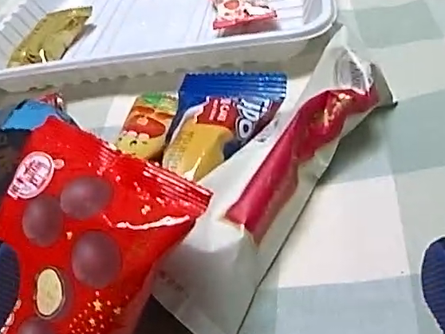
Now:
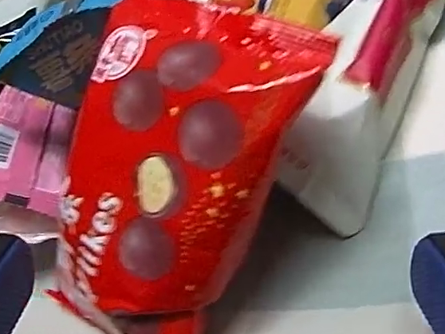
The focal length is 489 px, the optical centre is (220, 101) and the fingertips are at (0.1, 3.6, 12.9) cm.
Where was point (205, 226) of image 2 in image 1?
[86, 332]
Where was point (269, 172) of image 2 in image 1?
[140, 297]
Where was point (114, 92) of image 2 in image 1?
[24, 209]
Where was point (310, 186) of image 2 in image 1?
[185, 307]
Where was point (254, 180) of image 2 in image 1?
[126, 302]
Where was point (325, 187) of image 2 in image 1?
[198, 309]
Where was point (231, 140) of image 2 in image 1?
[112, 266]
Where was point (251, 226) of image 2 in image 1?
out of view
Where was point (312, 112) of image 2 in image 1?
[192, 245]
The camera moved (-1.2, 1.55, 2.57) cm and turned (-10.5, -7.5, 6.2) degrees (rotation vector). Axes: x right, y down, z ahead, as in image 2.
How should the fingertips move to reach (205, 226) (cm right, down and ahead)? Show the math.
In image 1: (86, 332)
Lens distortion: too large to triangulate
Depth by eye ≈ 12.2 cm
Right of the camera = (x - centre x) × depth / focal length = (205 - 220) × 12.2 / 489 = -0.4 cm
Down from the camera = (y - centre y) × depth / focal length = (226 - 101) × 12.2 / 489 = 3.1 cm
Offset = (right, down, depth) - fingertips = (-0.4, 3.1, 12.2) - (0.1, 3.6, 12.9) = (-0.5, -0.5, -0.7) cm
Between the fingers? yes
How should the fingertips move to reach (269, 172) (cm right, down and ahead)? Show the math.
In image 1: (140, 297)
Lens distortion: too large to triangulate
Depth by eye ≈ 12.3 cm
Right of the camera = (x - centre x) × depth / focal length = (269 - 220) × 12.3 / 489 = 1.2 cm
Down from the camera = (y - centre y) × depth / focal length = (172 - 101) × 12.3 / 489 = 1.8 cm
Offset = (right, down, depth) - fingertips = (1.2, 1.8, 12.3) - (0.1, 3.6, 12.9) = (1.1, -1.8, -0.6) cm
Between the fingers? no
